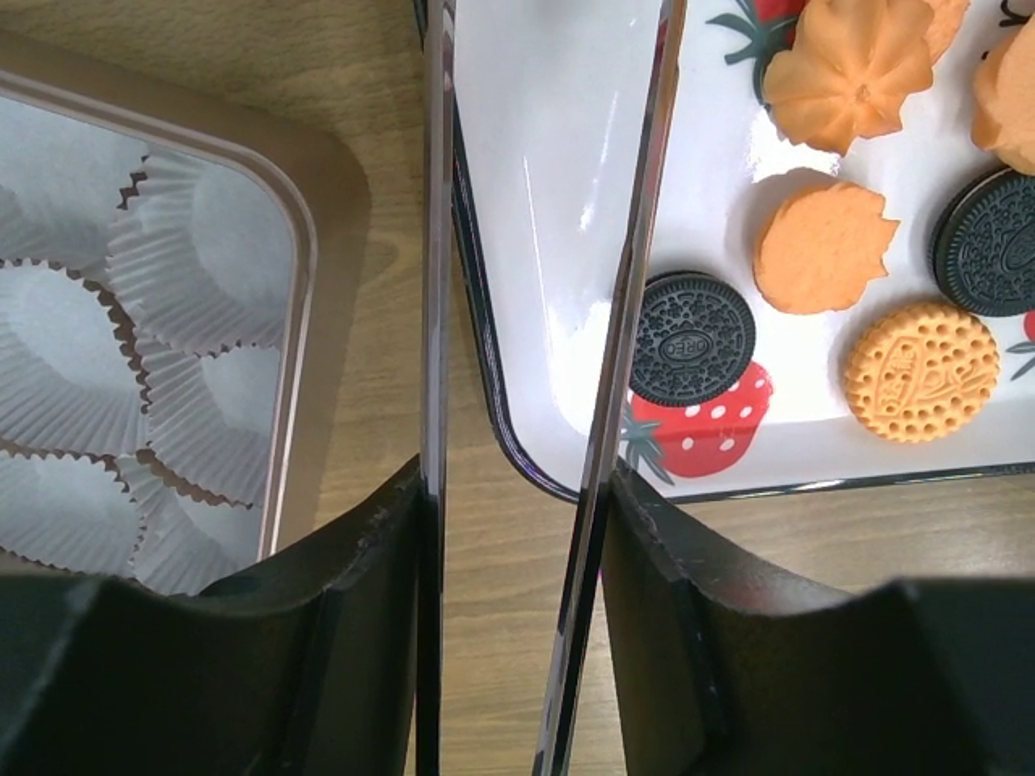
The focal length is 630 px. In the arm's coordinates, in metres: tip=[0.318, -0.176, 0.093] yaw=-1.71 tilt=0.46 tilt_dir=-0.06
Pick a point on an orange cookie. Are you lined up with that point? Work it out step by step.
Orange cookie: at (922, 372)
Going straight down, the gripper lands at: (526, 354)
Gap right in the picture ≈ 0.133 m
Gap up in the picture ≈ -0.005 m
Picture right, in the arm's axes = (cos(yaw), sin(yaw)) = (cos(-1.71), sin(-1.71)) = (-0.139, -0.990)
Picture up, in the arm's axes = (-sin(yaw), cos(yaw)) = (0.990, -0.139)
Move = gap right · picture right + gap up · picture up = 0.133 · (-0.139, -0.990) + (-0.005) · (0.990, -0.139) = (-0.023, -0.131) m
Goal = tip + move = (0.318, -0.176) + (-0.023, -0.131) = (0.295, -0.307) m
Length of the move = √((-0.023)² + (-0.131)²) = 0.133 m
Lined up (within 0.02 m)? 0.133 ≥ 0.02, so no
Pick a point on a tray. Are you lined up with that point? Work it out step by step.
Tray: at (552, 73)
Going straight down, the gripper lands at: (526, 354)
Gap right in the picture ≈ 0.009 m
Gap up in the picture ≈ 0.086 m
Picture right, in the arm's axes = (cos(yaw), sin(yaw)) = (cos(-1.71), sin(-1.71)) = (-0.139, -0.990)
Picture up, in the arm's axes = (-sin(yaw), cos(yaw)) = (0.990, -0.139)
Move = gap right · picture right + gap up · picture up = 0.009 · (-0.139, -0.990) + 0.086 · (0.990, -0.139) = (0.084, -0.021) m
Goal = tip + move = (0.318, -0.176) + (0.084, -0.021) = (0.402, -0.197) m
Length of the move = √(0.084² + (-0.021)²) = 0.087 m
Lined up (within 0.02 m)? 0.087 ≥ 0.02, so no
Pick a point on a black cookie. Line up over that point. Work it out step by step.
Black cookie: at (696, 335)
Going straight down, the gripper lands at: (526, 354)
Gap right in the picture ≈ 0.056 m
Gap up in the picture ≈ 0.009 m
Picture right, in the arm's axes = (cos(yaw), sin(yaw)) = (cos(-1.71), sin(-1.71)) = (-0.139, -0.990)
Picture up, in the arm's axes = (-sin(yaw), cos(yaw)) = (0.990, -0.139)
Move = gap right · picture right + gap up · picture up = 0.056 · (-0.139, -0.990) + 0.009 · (0.990, -0.139) = (0.001, -0.057) m
Goal = tip + move = (0.318, -0.176) + (0.001, -0.057) = (0.319, -0.233) m
Length of the move = √(0.001² + (-0.057)²) = 0.057 m
Lined up before moving (within 0.02 m)? 0.057 ≥ 0.02, so no
